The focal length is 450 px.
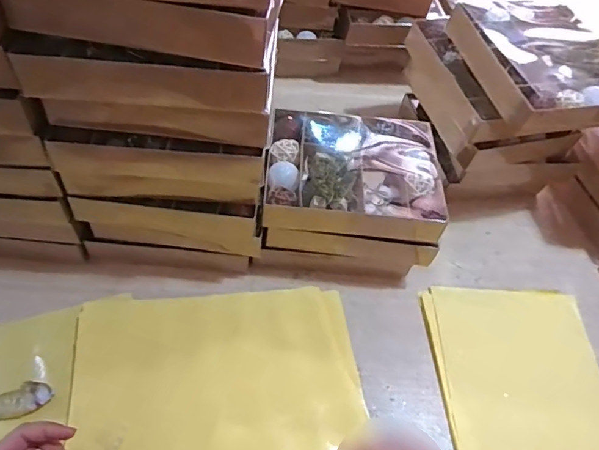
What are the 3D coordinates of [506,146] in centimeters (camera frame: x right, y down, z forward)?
(27.3, -10.4, 62.2)

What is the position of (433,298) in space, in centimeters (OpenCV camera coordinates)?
(16.9, 9.3, 58.8)

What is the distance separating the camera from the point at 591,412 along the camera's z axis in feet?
1.664

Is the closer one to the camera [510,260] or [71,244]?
[71,244]

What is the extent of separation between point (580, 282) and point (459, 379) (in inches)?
9.41

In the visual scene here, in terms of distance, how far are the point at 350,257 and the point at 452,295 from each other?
13.5 centimetres

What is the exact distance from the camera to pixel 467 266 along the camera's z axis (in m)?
0.627

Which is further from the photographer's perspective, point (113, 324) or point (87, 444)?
point (113, 324)

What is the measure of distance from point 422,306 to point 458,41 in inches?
13.97

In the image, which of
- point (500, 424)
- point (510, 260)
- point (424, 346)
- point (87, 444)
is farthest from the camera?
point (510, 260)

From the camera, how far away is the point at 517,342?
55.0 cm

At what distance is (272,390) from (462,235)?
0.349 metres

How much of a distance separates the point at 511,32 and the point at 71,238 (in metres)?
0.598

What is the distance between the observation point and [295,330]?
0.513 m

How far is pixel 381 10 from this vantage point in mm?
777

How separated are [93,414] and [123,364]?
57 millimetres

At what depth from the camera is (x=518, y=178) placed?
0.690m

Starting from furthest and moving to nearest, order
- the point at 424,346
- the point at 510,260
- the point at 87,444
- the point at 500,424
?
the point at 510,260, the point at 424,346, the point at 500,424, the point at 87,444

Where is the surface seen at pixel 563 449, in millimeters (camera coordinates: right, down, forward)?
(269, 230, 484)

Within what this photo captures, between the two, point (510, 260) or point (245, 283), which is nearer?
point (245, 283)

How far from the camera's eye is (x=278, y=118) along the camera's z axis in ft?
1.920

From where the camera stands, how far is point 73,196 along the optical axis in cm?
47.2

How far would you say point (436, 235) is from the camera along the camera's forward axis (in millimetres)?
511
